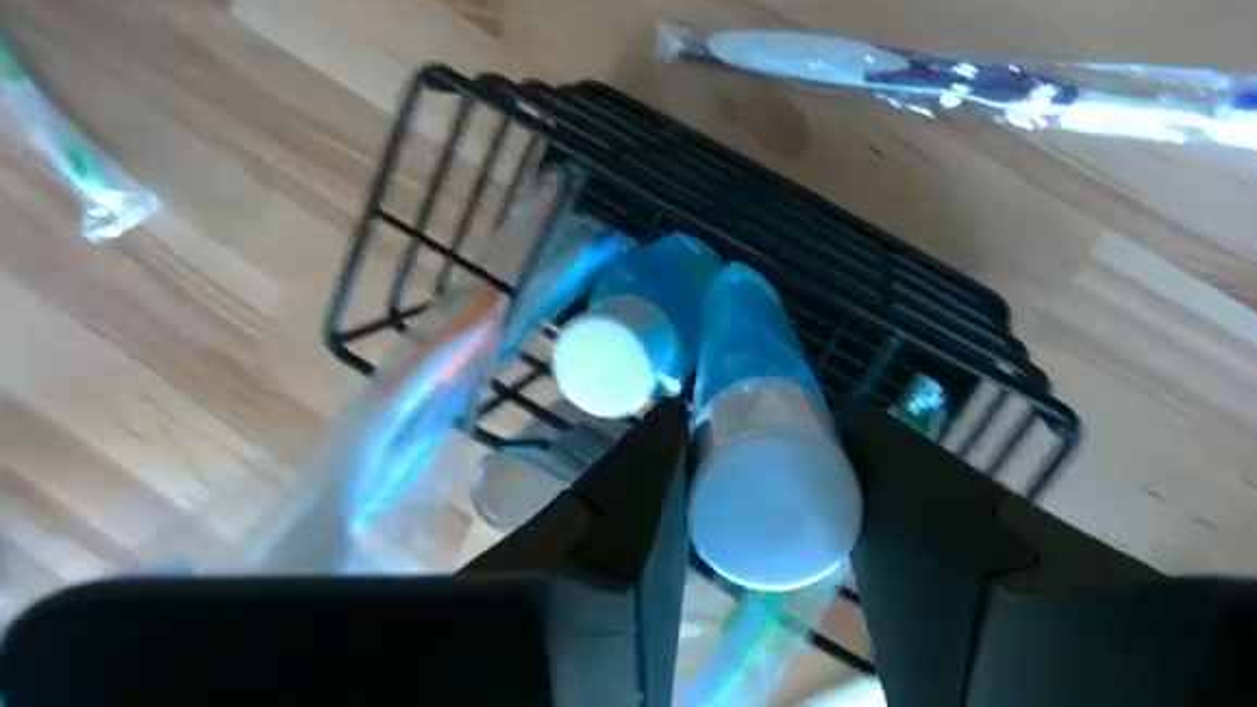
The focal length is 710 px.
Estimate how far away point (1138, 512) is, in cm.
23.2
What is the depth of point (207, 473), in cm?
32.6
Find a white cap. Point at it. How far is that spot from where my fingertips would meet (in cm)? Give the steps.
Where the fingertips would meet: pixel (766, 445), depth ≈ 11.0 cm
White cap: pixel (616, 355), depth ≈ 13.5 cm
Forward = object depth - fingertip depth = 13.5 - 11.0 = 2.5 cm
Right of the fingertips ≈ -2.6 cm
Down from the fingertips ≈ -1.3 cm
Straight-line distance = sqrt(forward^2 + right^2 + down^2) = sqrt(2.5^2 + (-2.6)^2 + (-1.3)^2) = 3.8 cm
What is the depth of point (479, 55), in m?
0.249
